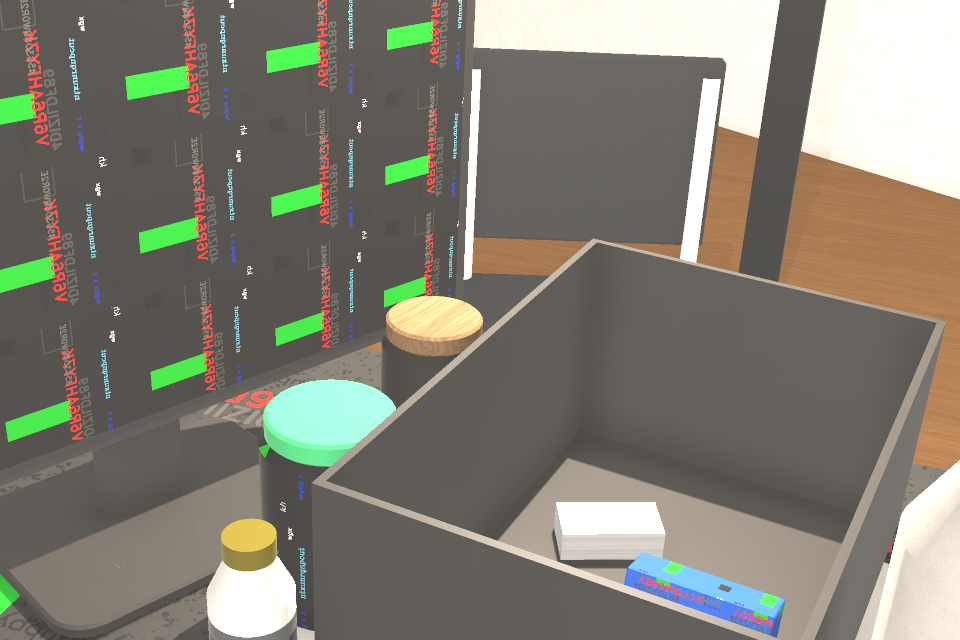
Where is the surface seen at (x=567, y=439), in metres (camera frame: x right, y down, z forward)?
(0.070, 0.095, 1.006)

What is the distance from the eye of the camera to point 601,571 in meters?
0.866

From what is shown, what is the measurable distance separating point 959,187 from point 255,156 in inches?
136.47

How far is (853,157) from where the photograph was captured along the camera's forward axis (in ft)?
13.481

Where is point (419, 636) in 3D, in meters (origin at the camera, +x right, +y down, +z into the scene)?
(-0.032, 0.166, 0.662)

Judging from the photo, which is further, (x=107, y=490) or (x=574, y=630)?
(x=107, y=490)

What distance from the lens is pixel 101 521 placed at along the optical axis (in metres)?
0.879

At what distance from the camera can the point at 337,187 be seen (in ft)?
2.949

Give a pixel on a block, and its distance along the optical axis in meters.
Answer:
(608, 530), 0.872 meters

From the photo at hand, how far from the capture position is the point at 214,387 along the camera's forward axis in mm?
887

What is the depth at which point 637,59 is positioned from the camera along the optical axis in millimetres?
1983

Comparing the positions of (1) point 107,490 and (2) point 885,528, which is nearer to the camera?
(2) point 885,528

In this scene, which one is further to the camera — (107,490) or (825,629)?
(107,490)

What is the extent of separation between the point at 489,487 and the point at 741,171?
3.319 m

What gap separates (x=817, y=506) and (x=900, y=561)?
428mm

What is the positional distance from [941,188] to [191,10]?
355.6 cm

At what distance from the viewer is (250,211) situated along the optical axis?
85.3cm

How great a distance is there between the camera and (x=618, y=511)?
893 millimetres
